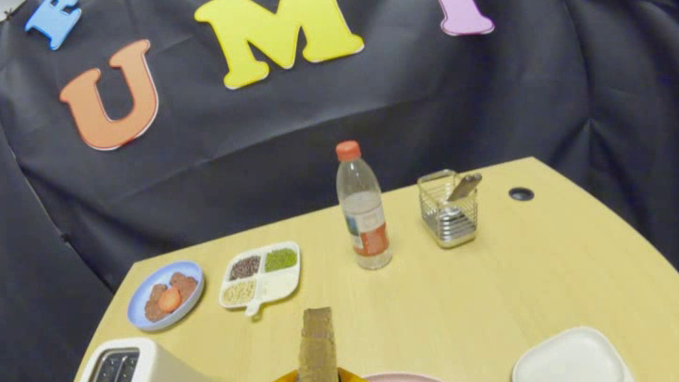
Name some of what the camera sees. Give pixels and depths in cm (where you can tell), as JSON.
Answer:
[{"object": "blue plate", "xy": [165, 296], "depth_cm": 50.4}, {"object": "white square tray", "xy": [571, 378]}, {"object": "white divided dish", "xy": [260, 275], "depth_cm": 51.2}, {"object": "tabletop", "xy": [474, 305], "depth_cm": 35.5}, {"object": "clear bottle", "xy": [363, 206]}, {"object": "small wire basket", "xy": [448, 208]}]

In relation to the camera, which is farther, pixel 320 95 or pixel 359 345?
pixel 320 95

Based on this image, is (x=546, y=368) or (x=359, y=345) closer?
(x=546, y=368)

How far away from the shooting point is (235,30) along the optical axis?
63.4 centimetres

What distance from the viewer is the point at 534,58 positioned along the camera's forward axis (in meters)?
0.701

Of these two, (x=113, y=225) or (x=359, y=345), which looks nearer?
(x=359, y=345)

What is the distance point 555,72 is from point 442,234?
2.589 ft

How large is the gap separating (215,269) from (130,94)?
590 mm

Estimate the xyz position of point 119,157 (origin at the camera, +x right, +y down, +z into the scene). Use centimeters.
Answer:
(-61.2, -13.5, 68.6)

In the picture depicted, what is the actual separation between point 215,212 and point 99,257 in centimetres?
46.6

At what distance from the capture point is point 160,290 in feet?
1.750

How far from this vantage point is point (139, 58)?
23.89 inches

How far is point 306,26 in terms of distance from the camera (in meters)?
0.656

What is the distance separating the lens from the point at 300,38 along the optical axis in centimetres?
66.8

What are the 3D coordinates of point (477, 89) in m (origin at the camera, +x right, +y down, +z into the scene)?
(0.393, -0.352, 0.767)

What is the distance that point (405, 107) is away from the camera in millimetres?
768

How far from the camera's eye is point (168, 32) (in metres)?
0.597

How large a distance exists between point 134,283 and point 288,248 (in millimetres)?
464
